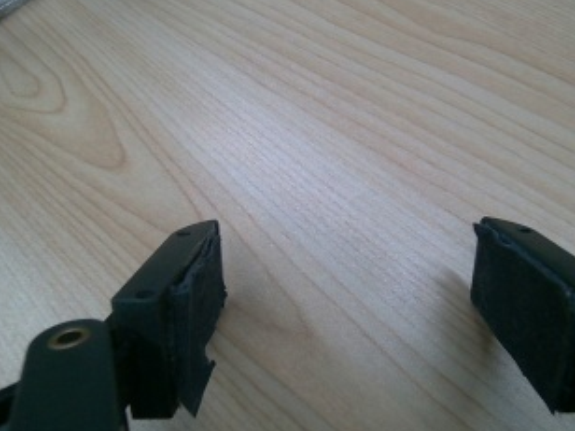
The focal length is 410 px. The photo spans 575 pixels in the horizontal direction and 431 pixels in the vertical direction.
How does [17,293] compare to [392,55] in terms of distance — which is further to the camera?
[392,55]

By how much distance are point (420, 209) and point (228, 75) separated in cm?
8.6

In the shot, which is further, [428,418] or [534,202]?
[534,202]

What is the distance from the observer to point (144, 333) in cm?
6.3

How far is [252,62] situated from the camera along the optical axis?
0.156 metres

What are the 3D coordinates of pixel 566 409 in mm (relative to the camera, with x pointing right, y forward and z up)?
(46, 63, -32)

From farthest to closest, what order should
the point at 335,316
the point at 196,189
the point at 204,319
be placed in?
the point at 196,189, the point at 335,316, the point at 204,319

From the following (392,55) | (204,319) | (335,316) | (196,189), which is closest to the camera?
(204,319)

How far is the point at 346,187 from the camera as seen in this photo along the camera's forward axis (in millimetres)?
126

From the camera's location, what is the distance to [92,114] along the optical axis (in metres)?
0.146

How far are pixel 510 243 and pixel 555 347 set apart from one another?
2.1cm

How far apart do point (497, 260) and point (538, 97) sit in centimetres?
9.4

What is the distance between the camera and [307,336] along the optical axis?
10.4 centimetres

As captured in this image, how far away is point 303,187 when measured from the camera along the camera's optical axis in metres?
0.126

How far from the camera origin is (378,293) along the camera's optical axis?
4.27 inches

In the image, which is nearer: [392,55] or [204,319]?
[204,319]

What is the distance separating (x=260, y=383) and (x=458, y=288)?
58 millimetres

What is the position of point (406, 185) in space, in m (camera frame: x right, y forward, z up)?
(0.037, 0.125, 0.009)

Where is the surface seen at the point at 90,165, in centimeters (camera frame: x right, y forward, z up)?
(-6.3, 13.5, 1.6)

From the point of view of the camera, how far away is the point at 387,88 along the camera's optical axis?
0.146 m

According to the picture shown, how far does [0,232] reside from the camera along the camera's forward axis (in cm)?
12.3

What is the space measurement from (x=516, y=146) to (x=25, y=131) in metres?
0.165

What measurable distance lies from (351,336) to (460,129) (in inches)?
3.16
